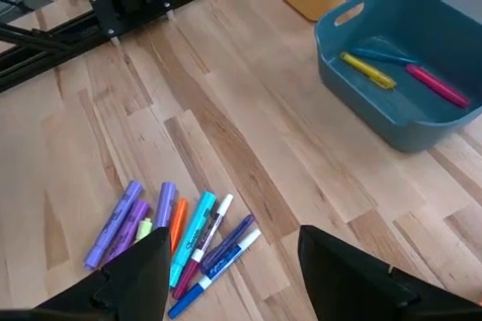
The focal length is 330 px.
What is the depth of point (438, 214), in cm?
35.7
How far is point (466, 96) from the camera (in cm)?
40.6
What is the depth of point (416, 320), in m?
0.05
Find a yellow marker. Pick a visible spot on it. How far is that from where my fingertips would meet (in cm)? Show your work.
Where the fingertips would meet: pixel (239, 238), depth ≈ 10.9 cm
Yellow marker: pixel (380, 79), depth ≈ 43.6 cm
Forward = object depth − fingertip depth = 43.6 − 10.9 = 32.7 cm
Right of the fingertips ≈ 22.0 cm
Down from the fingertips ≈ -15.7 cm
Straight-line distance = √(forward² + right² + down²) = √(32.7² + 22.0² + (-15.7)²) = 42.4 cm
